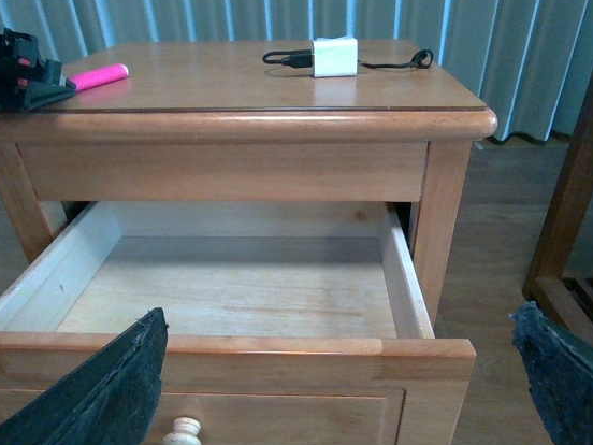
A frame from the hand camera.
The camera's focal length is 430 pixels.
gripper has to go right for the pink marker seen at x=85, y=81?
nope
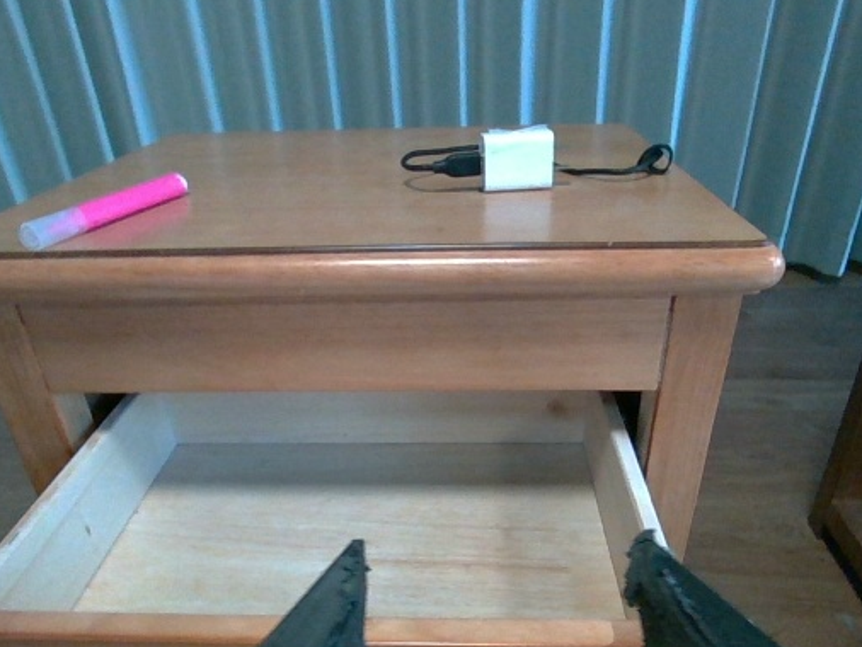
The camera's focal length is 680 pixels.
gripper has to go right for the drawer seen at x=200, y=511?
nope
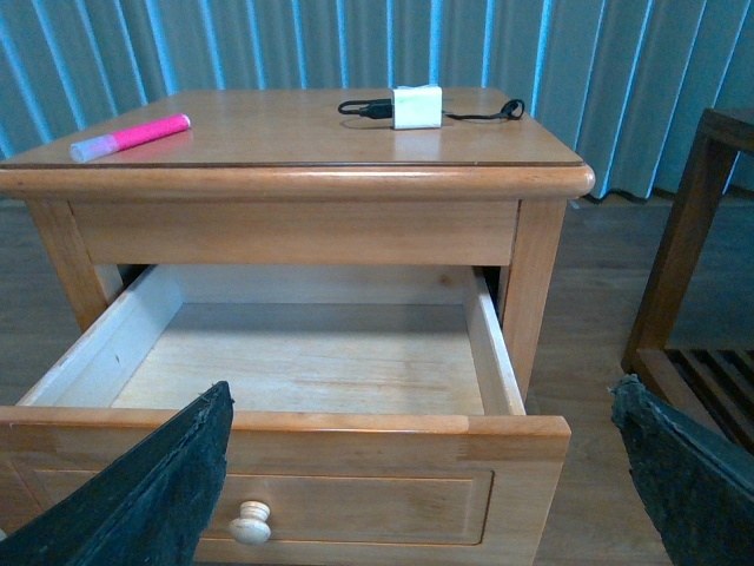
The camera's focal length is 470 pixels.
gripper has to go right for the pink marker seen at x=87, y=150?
nope
